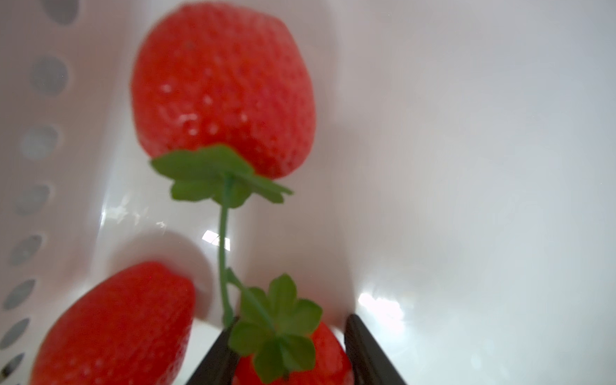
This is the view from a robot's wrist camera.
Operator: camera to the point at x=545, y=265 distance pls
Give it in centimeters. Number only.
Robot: 8.8
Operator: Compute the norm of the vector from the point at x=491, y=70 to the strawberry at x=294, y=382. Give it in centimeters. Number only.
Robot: 10.4
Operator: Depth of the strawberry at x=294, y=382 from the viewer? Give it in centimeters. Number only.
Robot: 7.1
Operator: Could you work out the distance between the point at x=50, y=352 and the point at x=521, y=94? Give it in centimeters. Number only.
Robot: 14.8
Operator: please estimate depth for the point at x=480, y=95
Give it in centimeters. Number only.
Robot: 7.2
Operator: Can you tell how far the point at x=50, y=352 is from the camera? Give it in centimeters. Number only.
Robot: 5.9
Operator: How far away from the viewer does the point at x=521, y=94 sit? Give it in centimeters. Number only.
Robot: 7.2
